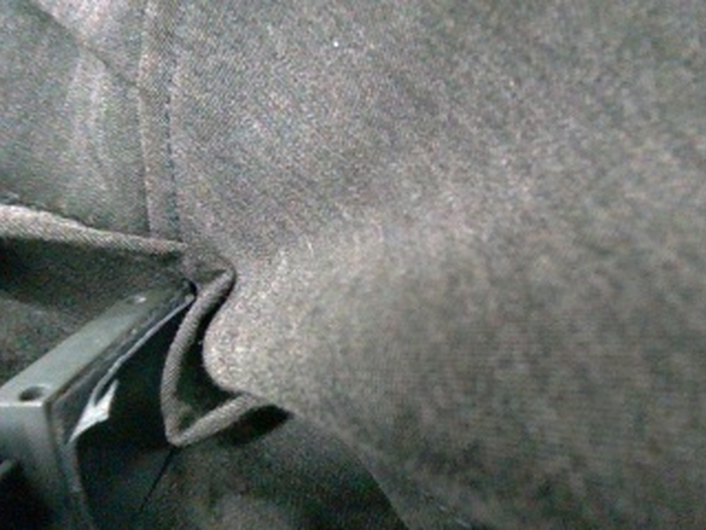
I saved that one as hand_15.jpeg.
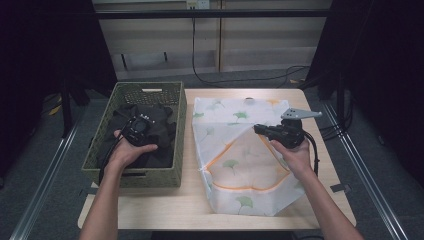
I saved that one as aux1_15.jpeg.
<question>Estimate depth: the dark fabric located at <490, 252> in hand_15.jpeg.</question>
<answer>Estimated at 3.4 inches.</answer>
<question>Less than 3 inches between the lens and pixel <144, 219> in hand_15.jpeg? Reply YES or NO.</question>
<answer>NO.</answer>
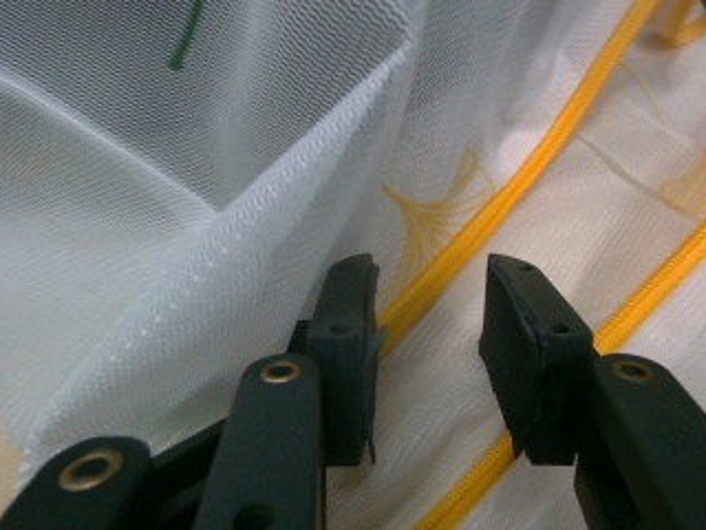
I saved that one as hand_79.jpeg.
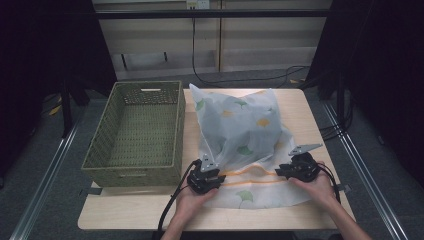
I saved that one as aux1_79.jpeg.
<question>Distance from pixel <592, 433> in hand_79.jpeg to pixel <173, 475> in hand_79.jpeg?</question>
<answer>Around 2.3 inches, point to point.</answer>
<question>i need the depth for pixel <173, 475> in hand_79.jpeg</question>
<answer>It's roughly 2.6 inches from the lens.</answer>
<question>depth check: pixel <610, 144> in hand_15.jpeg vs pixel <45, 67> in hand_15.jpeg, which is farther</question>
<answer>My answer is pixel <45, 67> in hand_15.jpeg.</answer>
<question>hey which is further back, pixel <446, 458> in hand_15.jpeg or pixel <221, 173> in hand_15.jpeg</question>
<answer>That's pixel <221, 173> in hand_15.jpeg.</answer>
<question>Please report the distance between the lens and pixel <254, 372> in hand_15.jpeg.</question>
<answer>3.7 inches or so.</answer>
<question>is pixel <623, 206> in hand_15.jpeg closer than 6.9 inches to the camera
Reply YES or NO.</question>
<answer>YES.</answer>
